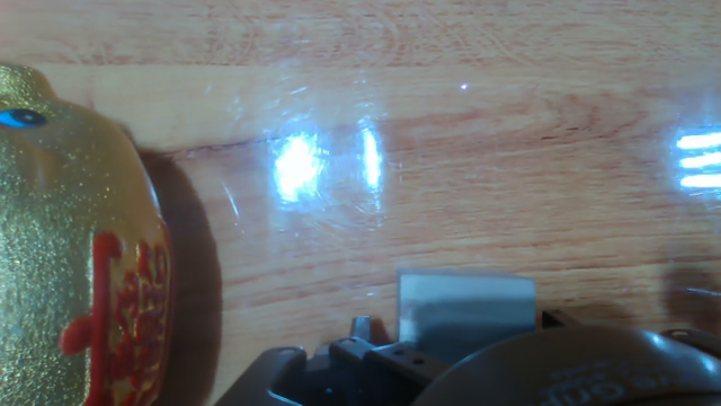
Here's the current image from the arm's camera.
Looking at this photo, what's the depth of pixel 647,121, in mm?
Roughly 240 mm.

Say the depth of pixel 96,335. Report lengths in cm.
It's roughly 15.3 cm from the lens.

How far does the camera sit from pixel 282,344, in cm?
It's 23.9 cm away.

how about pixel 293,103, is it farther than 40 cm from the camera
Nope

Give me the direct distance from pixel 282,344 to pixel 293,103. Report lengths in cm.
About 11.4 cm.

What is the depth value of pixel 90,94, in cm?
Pixel 90,94 sits about 24.8 cm away.

